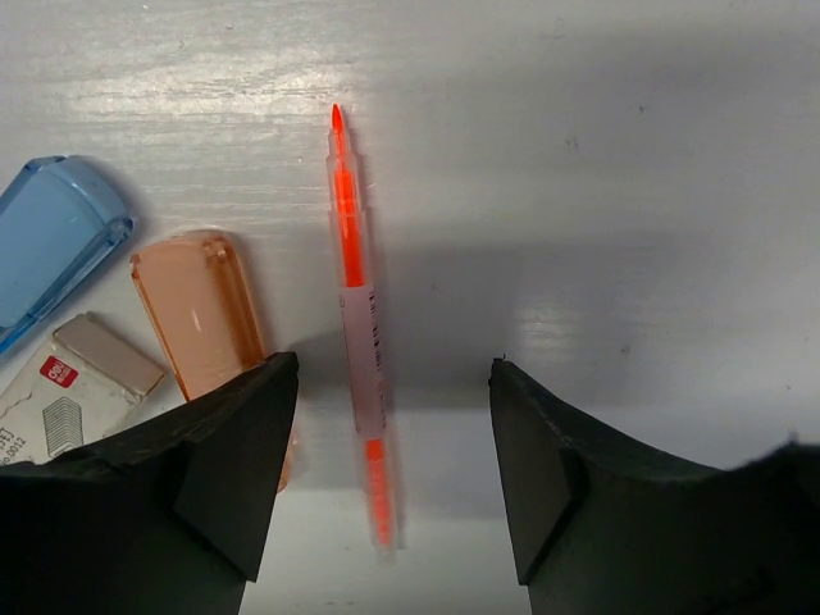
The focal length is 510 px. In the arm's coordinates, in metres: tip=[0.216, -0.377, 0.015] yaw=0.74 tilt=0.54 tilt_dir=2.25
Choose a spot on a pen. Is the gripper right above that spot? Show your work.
Pen: pixel (349, 221)
Spot straight below the gripper: (389, 365)
Error right in the image ≈ -0.011 m
Error up in the image ≈ 0.045 m
Image right, in the arm's axes = (cos(yaw), sin(yaw)) = (cos(0.74), sin(0.74)) = (0.738, 0.674)
Image up, in the arm's axes = (-sin(yaw), cos(yaw)) = (-0.674, 0.738)
Move = error right * image right + error up * image up = -0.011 * (0.738, 0.674) + 0.045 * (-0.674, 0.738) = (-0.038, 0.026) m
Goal = tip + move = (0.216, -0.377) + (-0.038, 0.026) = (0.178, -0.351) m
Distance to move = sqrt((-0.038)^2 + 0.026^2) = 0.046 m
Lined up (within 0.02 m)? 0.046 >= 0.02, so no
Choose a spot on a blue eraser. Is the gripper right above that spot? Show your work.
Blue eraser: pixel (64, 218)
Spot straight below the gripper: (389, 365)
Error right in the image ≈ -0.081 m
Error up in the image ≈ 0.047 m
Image right, in the arm's axes = (cos(yaw), sin(yaw)) = (cos(0.74), sin(0.74)) = (0.738, 0.674)
Image up, in the arm's axes = (-sin(yaw), cos(yaw)) = (-0.674, 0.738)
Move = error right * image right + error up * image up = -0.081 * (0.738, 0.674) + 0.047 * (-0.674, 0.738) = (-0.091, -0.020) m
Goal = tip + move = (0.216, -0.377) + (-0.091, -0.020) = (0.125, -0.397) m
Distance to move = sqrt((-0.091)^2 + (-0.020)^2) = 0.093 m
Lined up (within 0.02 m)? 0.093 >= 0.02, so no
